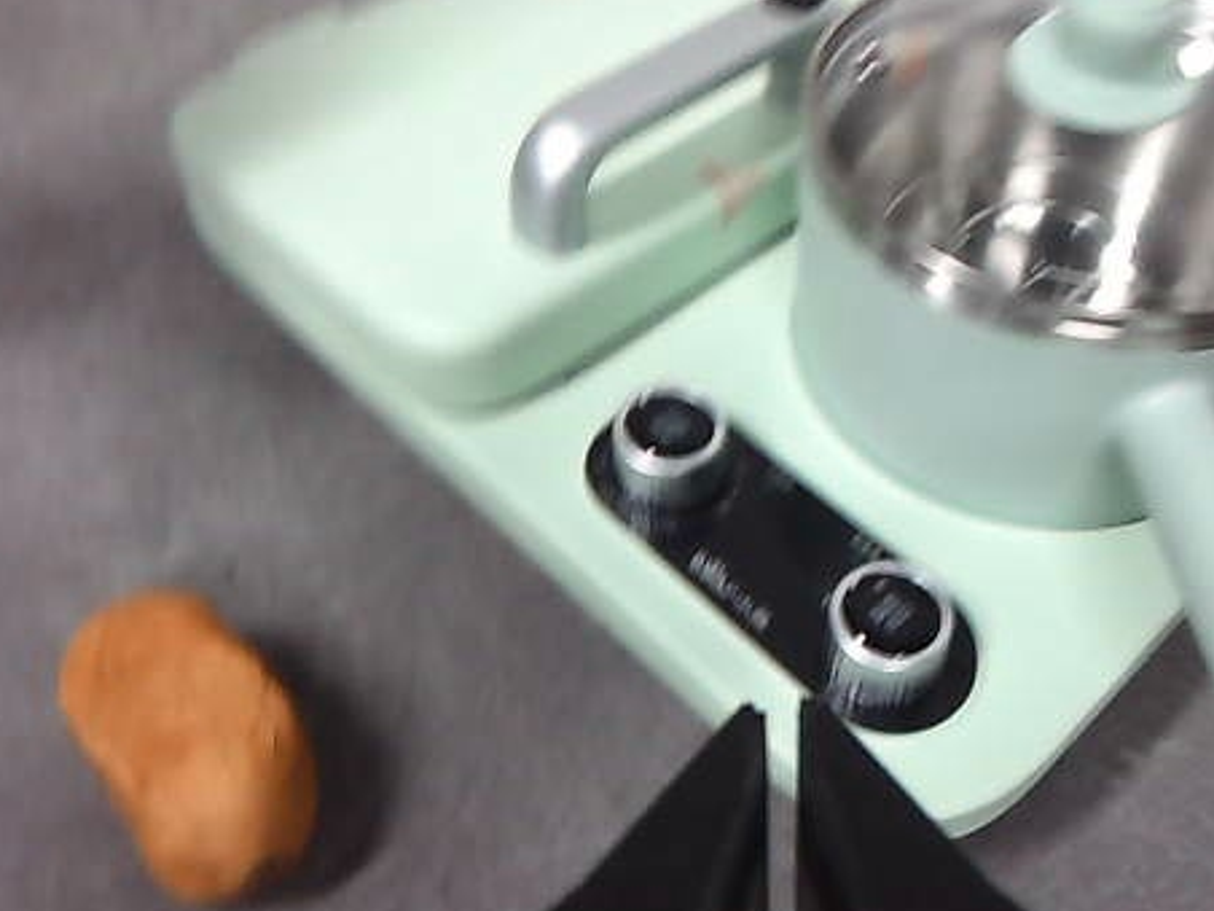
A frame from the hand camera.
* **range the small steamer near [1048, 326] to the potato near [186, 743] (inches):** 9.6
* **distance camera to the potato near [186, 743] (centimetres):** 31.5
